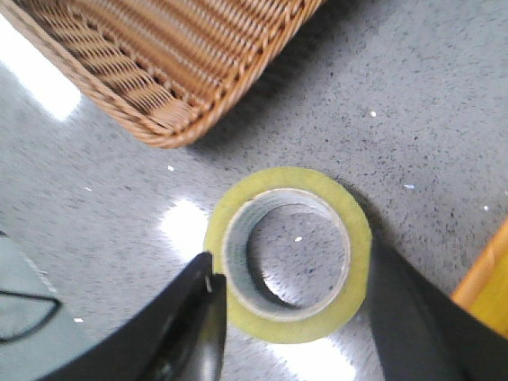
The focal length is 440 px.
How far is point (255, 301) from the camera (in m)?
0.281
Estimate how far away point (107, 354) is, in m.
0.070
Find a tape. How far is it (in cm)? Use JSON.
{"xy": [268, 189], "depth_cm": 28.9}
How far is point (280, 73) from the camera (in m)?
0.359
